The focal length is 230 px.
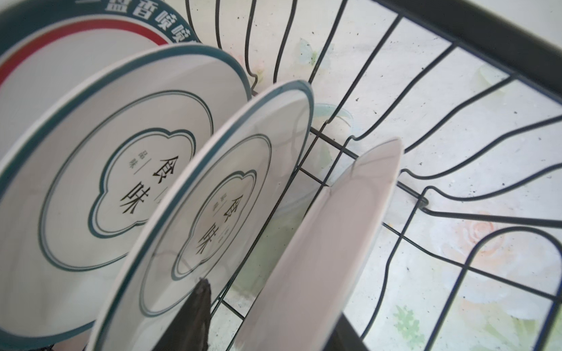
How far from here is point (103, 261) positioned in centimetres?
12.2

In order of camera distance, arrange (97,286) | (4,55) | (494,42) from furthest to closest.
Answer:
1. (97,286)
2. (494,42)
3. (4,55)

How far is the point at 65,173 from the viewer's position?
81mm

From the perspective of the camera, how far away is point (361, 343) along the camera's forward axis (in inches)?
2.72

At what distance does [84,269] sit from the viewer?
11.3 cm

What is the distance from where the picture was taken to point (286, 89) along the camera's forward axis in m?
0.10

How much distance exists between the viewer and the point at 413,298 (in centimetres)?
23.2

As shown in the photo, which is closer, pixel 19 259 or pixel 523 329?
pixel 19 259

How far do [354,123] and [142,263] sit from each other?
0.23 metres

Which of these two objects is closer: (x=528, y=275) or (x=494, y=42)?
(x=494, y=42)

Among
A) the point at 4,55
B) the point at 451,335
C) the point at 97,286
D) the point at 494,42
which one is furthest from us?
the point at 451,335

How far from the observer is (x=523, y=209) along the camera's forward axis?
0.25m

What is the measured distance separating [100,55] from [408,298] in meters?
0.30

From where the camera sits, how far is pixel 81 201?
94 mm

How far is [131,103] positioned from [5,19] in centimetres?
5.0

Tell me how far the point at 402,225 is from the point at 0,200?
274 mm

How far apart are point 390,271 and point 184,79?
236 millimetres

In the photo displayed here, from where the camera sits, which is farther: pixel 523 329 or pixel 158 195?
pixel 523 329

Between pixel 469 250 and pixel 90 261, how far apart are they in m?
0.31

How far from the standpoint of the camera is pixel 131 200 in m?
0.12

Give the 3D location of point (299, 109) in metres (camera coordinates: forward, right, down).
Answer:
(0.141, 0.010, -0.038)

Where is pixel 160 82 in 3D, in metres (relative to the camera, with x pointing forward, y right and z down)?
(0.095, -0.054, -0.039)

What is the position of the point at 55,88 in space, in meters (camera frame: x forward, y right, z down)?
(0.099, -0.111, -0.040)
